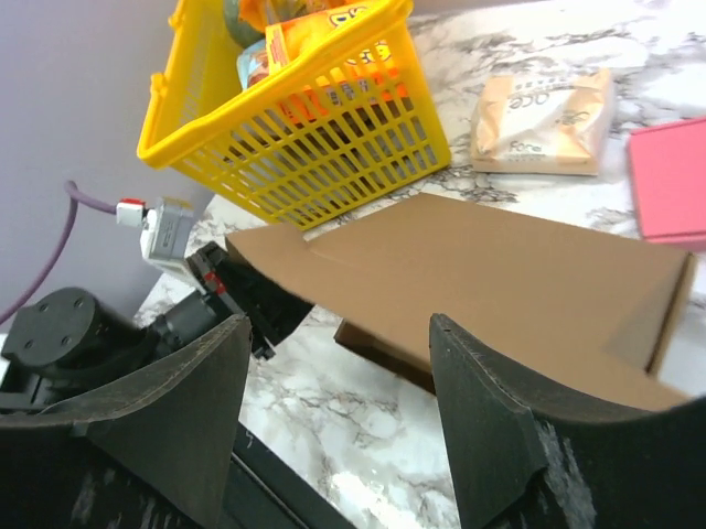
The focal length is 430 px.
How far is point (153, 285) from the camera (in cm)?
77.7
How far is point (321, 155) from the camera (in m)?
0.493
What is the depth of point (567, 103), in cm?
42.2
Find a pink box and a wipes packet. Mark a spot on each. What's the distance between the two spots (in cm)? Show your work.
Pink box: pixel (667, 153), depth ≈ 39.6 cm
Wipes packet: pixel (535, 123), depth ≈ 43.7 cm
Offset in the image plane ≈ 11.4 cm
Depth offset = 43.7 - 39.6 = 4.1 cm
Total distance = √(offset in the image plane² + depth offset²) = √(11.4² + 4.1²) = 12.1 cm
